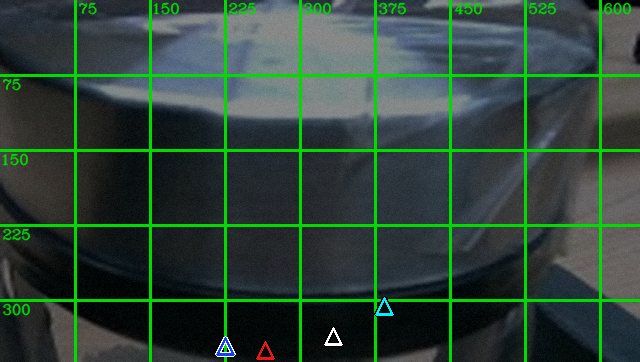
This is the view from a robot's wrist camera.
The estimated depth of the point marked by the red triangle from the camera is 0.059m.
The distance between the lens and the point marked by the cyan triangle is 0.061m.
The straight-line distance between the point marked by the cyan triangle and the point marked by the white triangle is 0.005m.
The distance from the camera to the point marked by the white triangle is 0.060m.
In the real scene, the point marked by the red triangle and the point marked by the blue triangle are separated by 0.003m, point to point.
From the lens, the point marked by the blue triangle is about 0.059m away.
